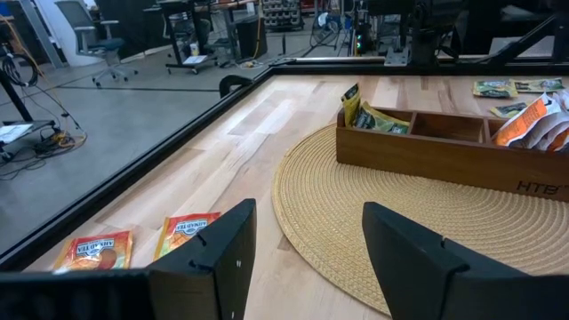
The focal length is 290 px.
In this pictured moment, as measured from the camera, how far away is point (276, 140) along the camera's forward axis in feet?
1.405

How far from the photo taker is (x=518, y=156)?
0.263 metres

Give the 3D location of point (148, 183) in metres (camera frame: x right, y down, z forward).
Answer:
(-0.180, 0.027, 0.371)

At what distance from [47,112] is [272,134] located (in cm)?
380.6

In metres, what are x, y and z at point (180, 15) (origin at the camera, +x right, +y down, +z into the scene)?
(-1.430, -1.981, 3.852)

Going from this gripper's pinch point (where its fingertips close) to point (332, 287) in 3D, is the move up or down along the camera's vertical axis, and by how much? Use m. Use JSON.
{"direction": "down", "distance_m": 0.077}

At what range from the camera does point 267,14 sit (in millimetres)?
4715

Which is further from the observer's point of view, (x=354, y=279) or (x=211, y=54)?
(x=211, y=54)

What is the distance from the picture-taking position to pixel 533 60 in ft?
1.814

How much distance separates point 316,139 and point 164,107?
3004 millimetres

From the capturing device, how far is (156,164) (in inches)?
15.90

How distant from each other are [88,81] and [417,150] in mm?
5241

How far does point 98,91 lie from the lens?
3860mm

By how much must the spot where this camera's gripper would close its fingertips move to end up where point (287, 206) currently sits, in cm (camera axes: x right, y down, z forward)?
(-0.9, 2.8, 19.6)

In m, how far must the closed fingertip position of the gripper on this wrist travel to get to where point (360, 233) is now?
0.171

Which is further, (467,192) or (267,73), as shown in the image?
(267,73)

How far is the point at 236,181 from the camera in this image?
0.353m

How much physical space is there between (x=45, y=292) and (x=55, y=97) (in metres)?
4.738

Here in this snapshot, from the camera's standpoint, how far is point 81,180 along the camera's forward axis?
1.997m

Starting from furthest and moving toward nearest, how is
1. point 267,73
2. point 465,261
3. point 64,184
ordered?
point 64,184, point 267,73, point 465,261

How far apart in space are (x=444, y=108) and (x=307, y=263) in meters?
0.368

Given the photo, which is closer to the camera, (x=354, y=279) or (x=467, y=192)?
(x=354, y=279)

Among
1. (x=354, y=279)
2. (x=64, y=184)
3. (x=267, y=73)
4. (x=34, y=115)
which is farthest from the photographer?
(x=34, y=115)

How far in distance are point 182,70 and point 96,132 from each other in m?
1.891

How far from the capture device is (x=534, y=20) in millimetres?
743

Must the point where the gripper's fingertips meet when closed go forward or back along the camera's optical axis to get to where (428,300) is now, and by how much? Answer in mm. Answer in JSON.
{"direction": "back", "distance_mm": 41}

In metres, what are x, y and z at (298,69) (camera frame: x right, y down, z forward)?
(0.027, -0.225, 0.699)
